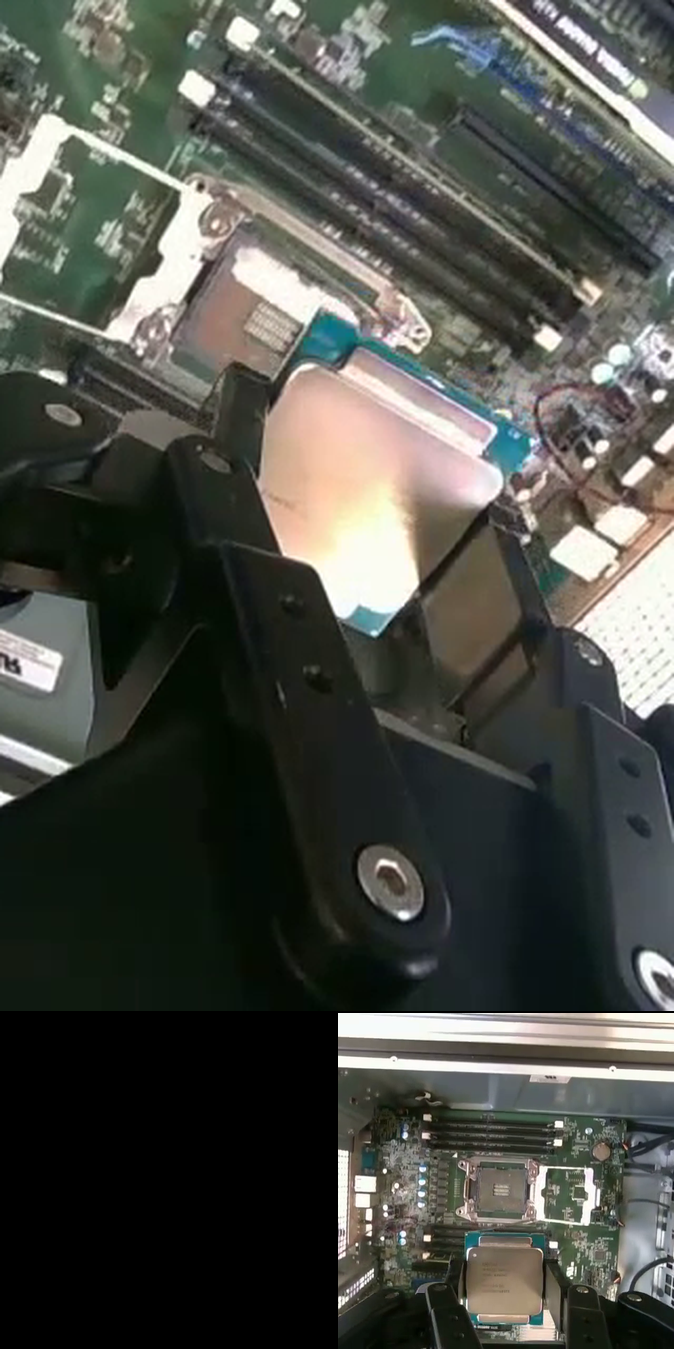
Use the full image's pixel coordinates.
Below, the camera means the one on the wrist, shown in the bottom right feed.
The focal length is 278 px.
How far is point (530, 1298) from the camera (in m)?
0.152
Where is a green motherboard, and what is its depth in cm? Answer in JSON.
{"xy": [587, 1245], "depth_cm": 32.8}
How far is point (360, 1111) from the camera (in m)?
0.254
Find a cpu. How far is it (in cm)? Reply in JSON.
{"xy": [505, 1282], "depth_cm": 15.1}
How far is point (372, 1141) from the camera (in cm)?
31.0
